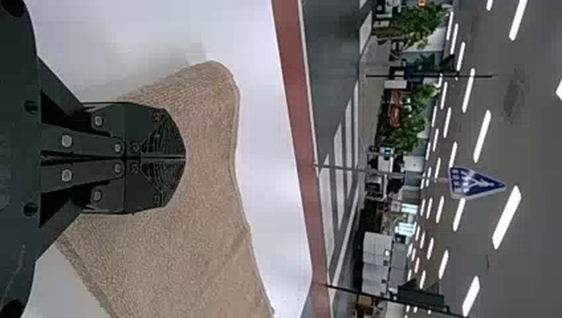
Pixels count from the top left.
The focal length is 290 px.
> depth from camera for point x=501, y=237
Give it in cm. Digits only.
410.2
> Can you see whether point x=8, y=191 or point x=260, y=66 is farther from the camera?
point x=260, y=66
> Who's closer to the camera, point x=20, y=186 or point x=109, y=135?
point x=20, y=186
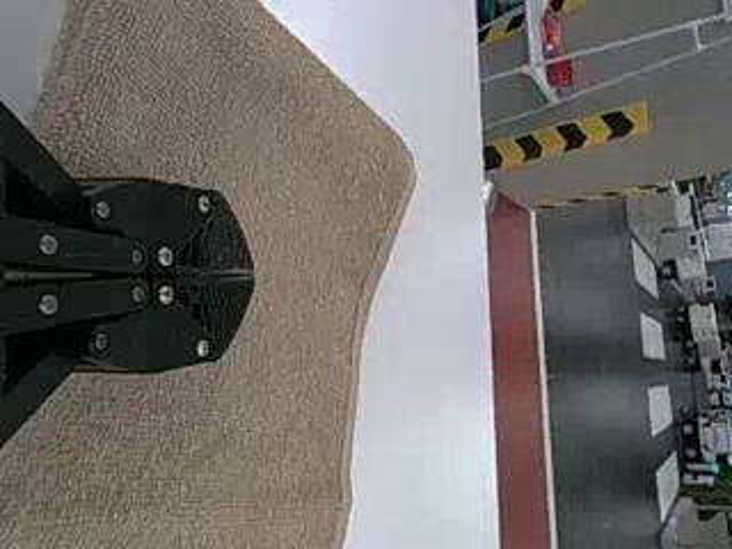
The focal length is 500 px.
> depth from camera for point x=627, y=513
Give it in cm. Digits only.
420.0
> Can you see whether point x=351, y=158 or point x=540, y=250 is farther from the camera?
point x=540, y=250
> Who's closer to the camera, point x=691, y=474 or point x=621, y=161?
point x=621, y=161
